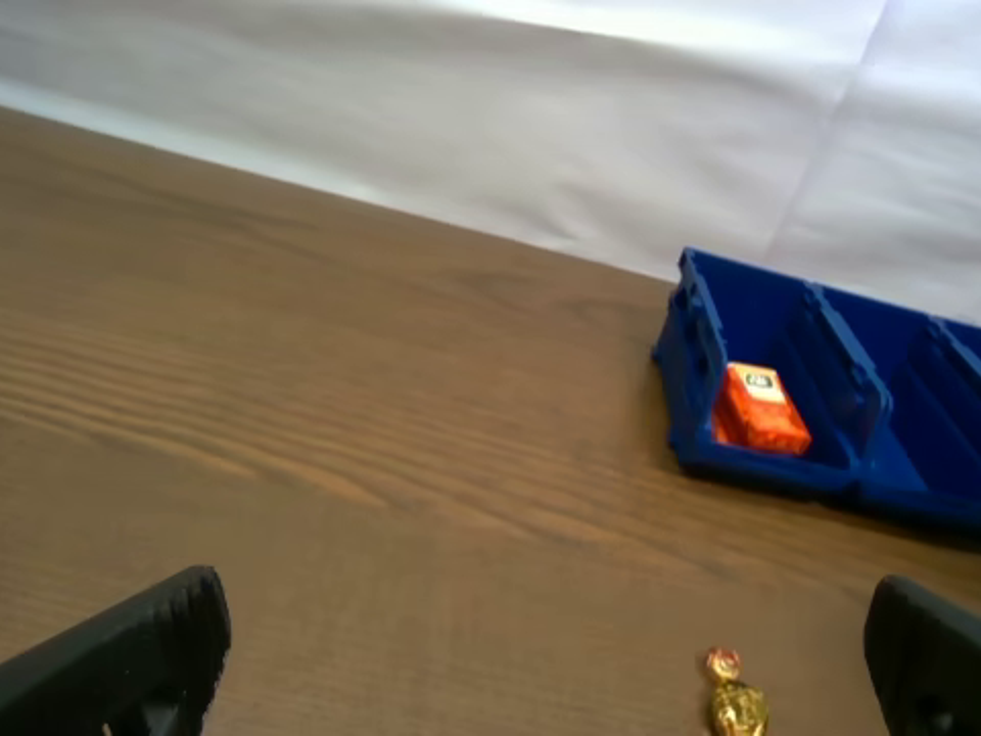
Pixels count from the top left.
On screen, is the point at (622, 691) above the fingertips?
no

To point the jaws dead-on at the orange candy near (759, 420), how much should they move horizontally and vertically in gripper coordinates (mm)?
right: 114mm; down: 124mm

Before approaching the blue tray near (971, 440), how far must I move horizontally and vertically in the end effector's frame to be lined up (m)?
right: 0.260m; down: 0.153m

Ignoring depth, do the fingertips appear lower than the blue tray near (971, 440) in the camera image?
yes

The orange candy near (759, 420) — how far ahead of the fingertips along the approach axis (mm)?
268mm

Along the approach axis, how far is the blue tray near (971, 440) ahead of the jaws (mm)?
301mm

